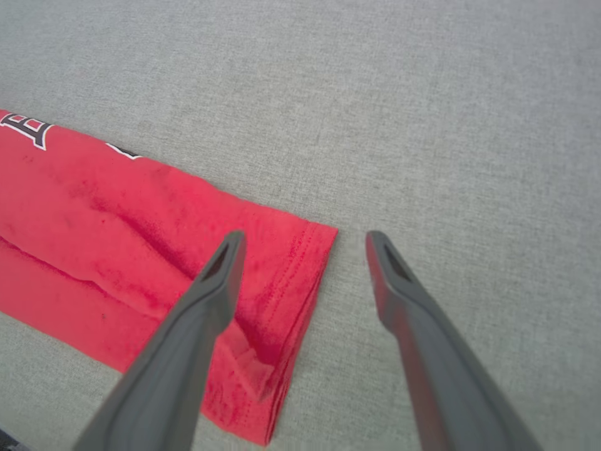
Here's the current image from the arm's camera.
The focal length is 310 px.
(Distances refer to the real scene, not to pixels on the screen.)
### How much is the distance from the spot at <563, 205> to the spot at <416, 237>?
about 0.087 m

### Say how far the spot at <417, 207> is from the spot at <96, 324>.
about 0.211 m

### What's the depth of the spot at <20, 299> in this frame?
about 0.205 m

### Estimate how far the spot at <20, 299> lies from the spot at <372, 207> in the physical scene.
about 0.246 m

### What's the camera's distance to the spot at <563, 205>?
about 0.172 m

### What depth does the camera see the spot at <96, 324> at?
about 0.189 m

